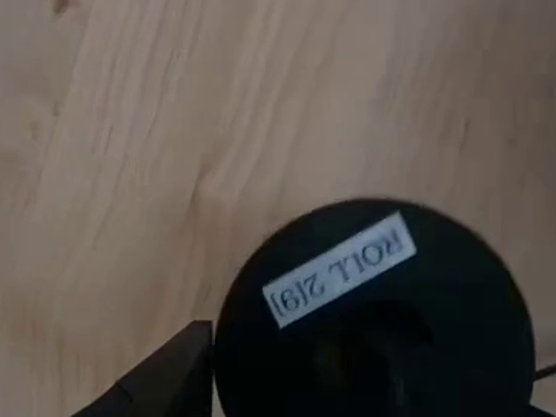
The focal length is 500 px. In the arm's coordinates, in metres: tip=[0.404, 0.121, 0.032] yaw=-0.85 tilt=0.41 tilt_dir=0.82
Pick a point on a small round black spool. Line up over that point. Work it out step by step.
Small round black spool: pixel (475, 388)
Going straight down, the gripper lands at: (282, 329)
Gap right in the picture ≈ 0.027 m
Gap up in the picture ≈ -0.002 m
Picture right, in the arm's axes = (cos(yaw), sin(yaw)) = (cos(-0.85), sin(-0.85)) = (0.660, -0.751)
Picture up, in the arm's axes = (-sin(yaw), cos(yaw)) = (0.751, 0.660)
Move = gap right × picture right + gap up × picture up = 0.027 × (0.660, -0.751) + (-0.002) × (0.751, 0.660) = (0.016, -0.022) m
Goal = tip + move = (0.404, 0.121) + (0.016, -0.022) = (0.420, 0.099) m
Length of the move = √(0.016² + (-0.022)²) = 0.027 m
Already lined up (within 0.02 m)? 0.027 ≥ 0.02, so no
